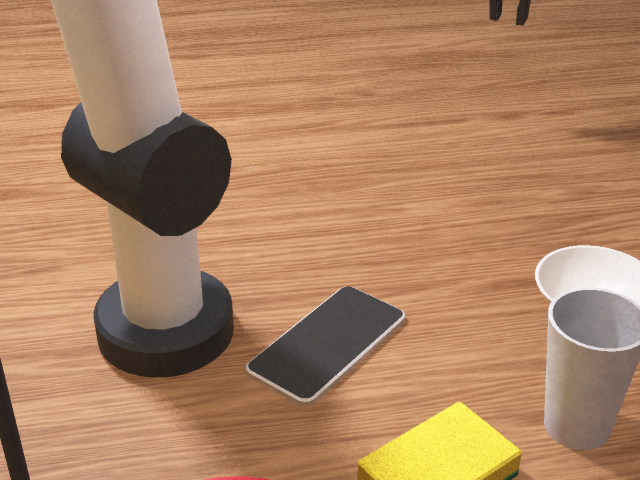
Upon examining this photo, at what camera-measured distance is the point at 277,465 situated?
75.8 centimetres

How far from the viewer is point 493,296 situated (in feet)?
3.046

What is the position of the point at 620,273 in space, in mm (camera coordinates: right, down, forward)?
(280, 31, 928)

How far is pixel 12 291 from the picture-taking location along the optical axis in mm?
935

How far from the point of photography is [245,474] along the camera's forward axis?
75.1 cm

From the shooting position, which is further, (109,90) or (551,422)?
(551,422)

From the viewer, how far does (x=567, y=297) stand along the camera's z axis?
0.754m

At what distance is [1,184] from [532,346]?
59.7cm

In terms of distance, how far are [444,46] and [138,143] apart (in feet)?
2.482

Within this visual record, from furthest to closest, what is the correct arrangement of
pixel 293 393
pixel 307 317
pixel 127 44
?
pixel 307 317
pixel 293 393
pixel 127 44

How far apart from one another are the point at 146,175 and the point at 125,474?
226 mm

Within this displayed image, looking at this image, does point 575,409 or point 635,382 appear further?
point 635,382

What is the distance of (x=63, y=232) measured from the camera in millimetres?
1015

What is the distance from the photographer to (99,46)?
2.220ft

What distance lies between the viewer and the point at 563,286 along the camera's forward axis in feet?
3.049

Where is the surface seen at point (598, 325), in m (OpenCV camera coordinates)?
(0.215, 0.066, 0.769)

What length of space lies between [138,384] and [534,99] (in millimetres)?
669
